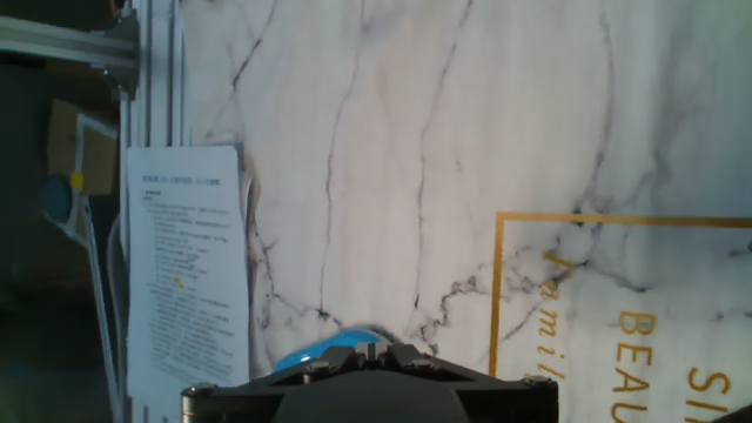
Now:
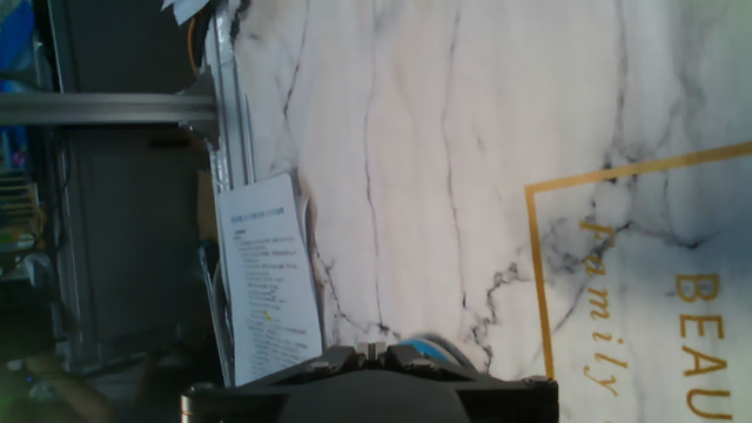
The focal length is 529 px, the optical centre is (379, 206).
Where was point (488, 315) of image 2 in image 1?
[439, 317]
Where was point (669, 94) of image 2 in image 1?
[643, 164]
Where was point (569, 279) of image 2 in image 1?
[524, 298]
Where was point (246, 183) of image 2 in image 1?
[169, 144]
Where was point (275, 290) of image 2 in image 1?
[194, 260]
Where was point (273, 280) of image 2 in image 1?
[192, 249]
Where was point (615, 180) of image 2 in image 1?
[581, 224]
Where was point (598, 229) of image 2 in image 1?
[559, 262]
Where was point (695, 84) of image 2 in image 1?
[666, 161]
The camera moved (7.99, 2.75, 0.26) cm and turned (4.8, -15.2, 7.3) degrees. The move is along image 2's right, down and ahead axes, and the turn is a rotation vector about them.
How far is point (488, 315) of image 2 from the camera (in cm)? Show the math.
Match in image 1: (439, 317)
Lens distortion: small
Corrected for the turn = (439, 317) rotated by (-4.8, 15.2, -7.3) degrees = (611, 355)
Shift in x = 611 - 488 = 123 px
Pixels from centre = 611 - 379 = 232 px
Depth = (focal length * move right - pixels from centre * move ahead) / shift = (529 * 7.99 - 232 * 0.26) / 123 = (4226.71 - 60.32) / 123 = 4166.39 / 123 = 33.9 cm
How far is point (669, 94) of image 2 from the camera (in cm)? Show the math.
Match in image 1: (643, 164)
Lens distortion: small
Corrected for the turn = (643, 164) rotated by (-4.8, 15.2, -7.3) degrees = (841, 155)
Shift in x = 841 - 669 = 172 px
Pixels from centre = 841 - 379 = 462 px
Depth = (focal length * move right - pixels from centre * move ahead) / shift = (529 * 7.99 - 462 * 0.26) / 172 = (4226.71 - 120.12) / 172 = 4106.59 / 172 = 23.9 cm
